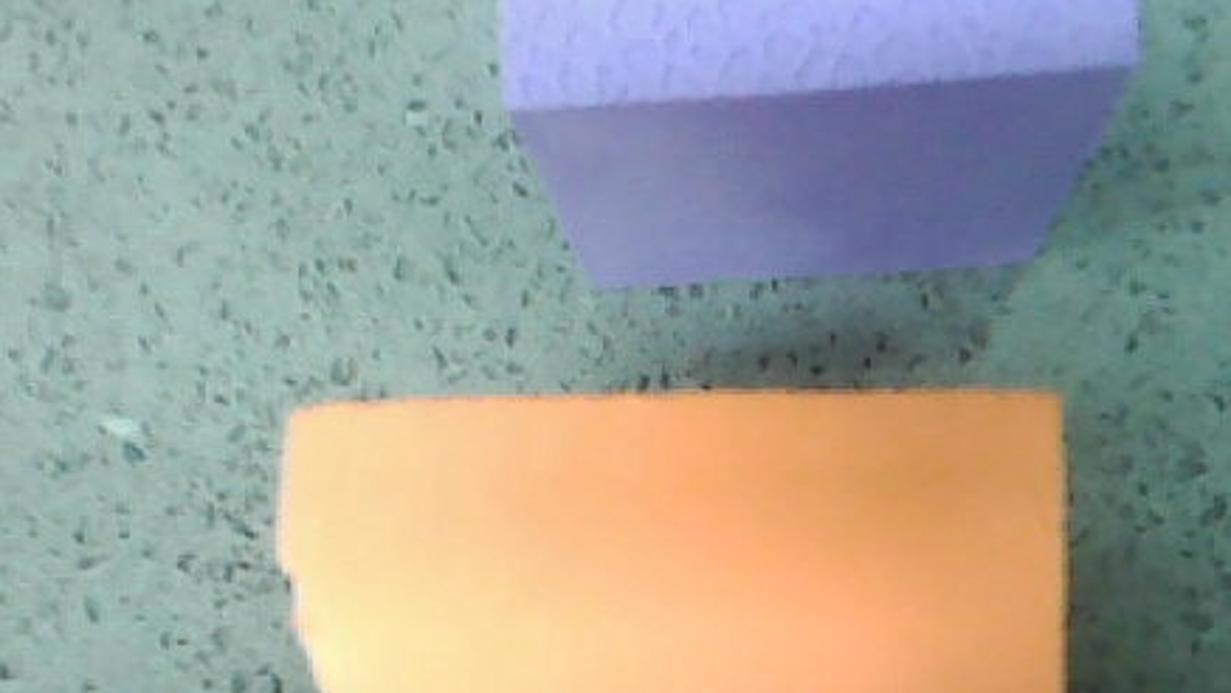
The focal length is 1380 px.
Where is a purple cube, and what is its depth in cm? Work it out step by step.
Pixel: (759, 91)
Endpoints: (505, 97), (1116, 97)
Size in pixels = 1116 - 505 = 611 px
Actual size ~ 5.8 cm
Distance = focal length * actual size / size in pixels = 1380 * 5.8 / 611 = 13.1 cm
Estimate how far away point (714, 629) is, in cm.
9.3
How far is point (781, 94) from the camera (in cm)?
12.9
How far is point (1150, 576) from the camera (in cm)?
17.9
